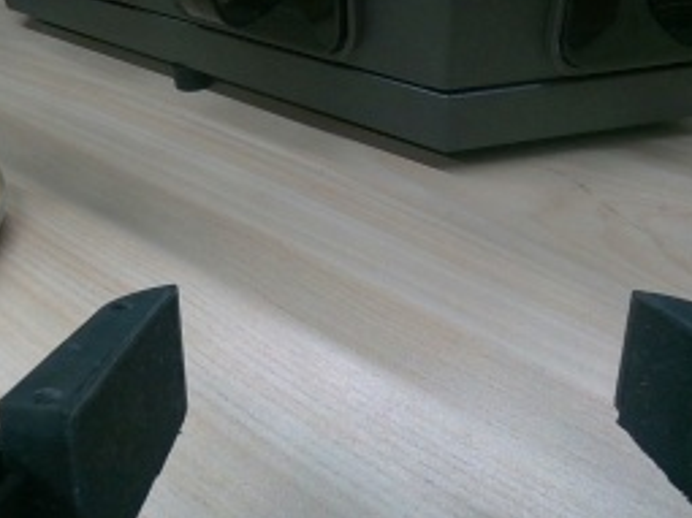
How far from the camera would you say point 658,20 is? 14.2 cm.
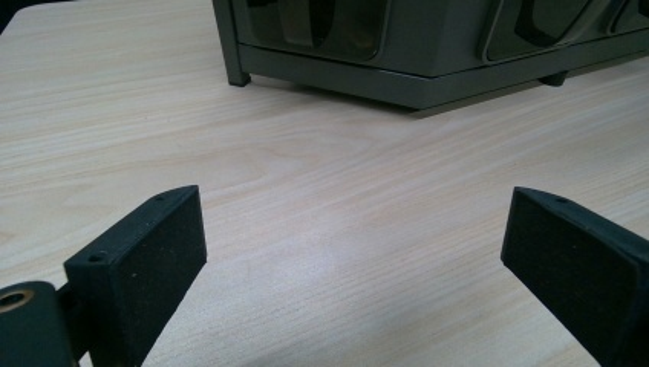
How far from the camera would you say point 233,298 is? 11.2 cm.
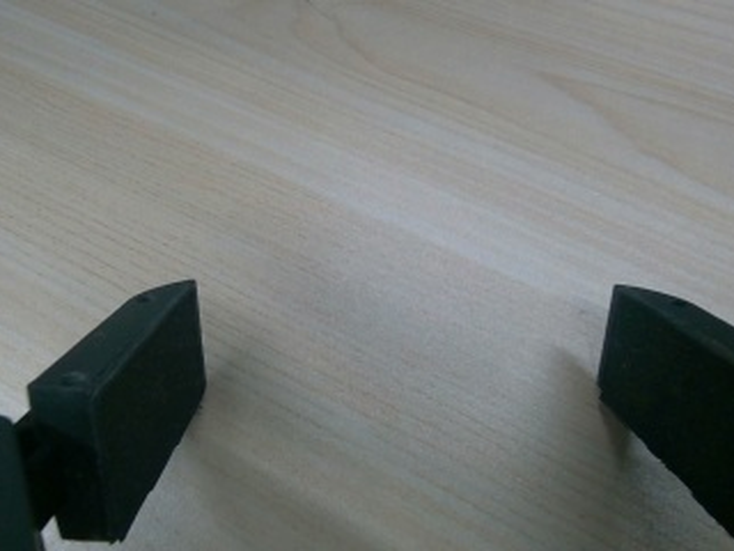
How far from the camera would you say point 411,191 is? 17.9 cm.
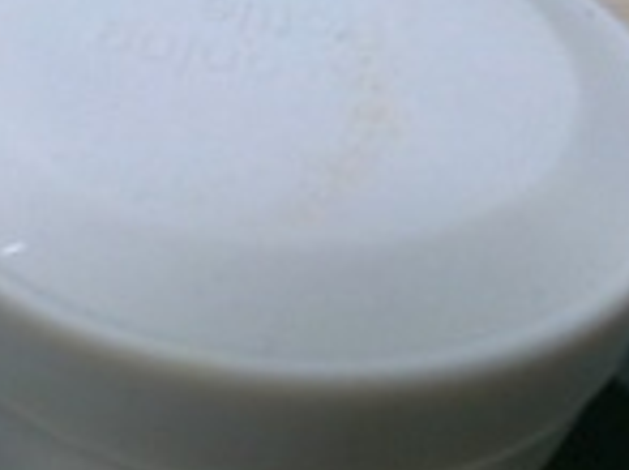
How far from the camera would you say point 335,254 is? 5.6 cm.
